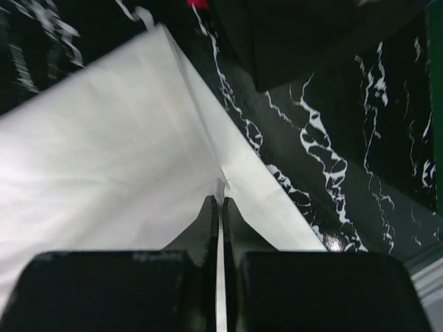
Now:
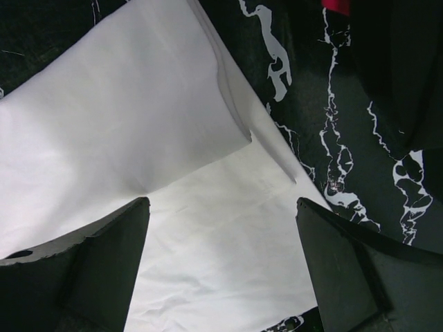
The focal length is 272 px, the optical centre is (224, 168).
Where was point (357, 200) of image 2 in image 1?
[278, 172]
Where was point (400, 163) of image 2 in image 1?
[304, 131]
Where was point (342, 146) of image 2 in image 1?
[247, 121]
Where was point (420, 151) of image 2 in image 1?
[318, 118]
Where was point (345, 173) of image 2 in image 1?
[258, 146]
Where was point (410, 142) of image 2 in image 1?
[256, 85]
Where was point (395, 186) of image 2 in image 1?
[308, 154]
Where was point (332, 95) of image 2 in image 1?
[223, 77]
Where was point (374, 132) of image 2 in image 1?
[271, 105]
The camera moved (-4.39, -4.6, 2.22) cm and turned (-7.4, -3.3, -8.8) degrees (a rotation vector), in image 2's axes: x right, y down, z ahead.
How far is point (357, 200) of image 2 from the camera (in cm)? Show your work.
Same point in image 1: (278, 172)
Lens distortion: small
Corrected for the turn = (278, 172) rotated by (7.4, 3.3, 8.8) degrees = (296, 146)
Shift in x = 296 - 357 = -61 px
Pixels from centre = 296 - 224 = 72 px
Depth = (focal length * move right - pixels from centre * move ahead) / shift = (272 * (-4.39) - 72 * 2.22) / (-61) = (-1194.08 - 159.84) / (-61) = -1353.92 / (-61) = 22.2 cm
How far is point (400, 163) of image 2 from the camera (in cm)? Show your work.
Same point in image 1: (304, 131)
Lens distortion: small
Corrected for the turn = (304, 131) rotated by (7.4, 3.3, 8.8) degrees = (331, 108)
Shift in x = 331 - 400 = -69 px
Pixels from centre = 331 - 224 = 107 px
Depth = (focal length * move right - pixels from centre * move ahead) / shift = (272 * (-4.39) - 107 * 2.22) / (-69) = (-1194.08 - 237.54) / (-69) = -1431.62 / (-69) = 20.7 cm
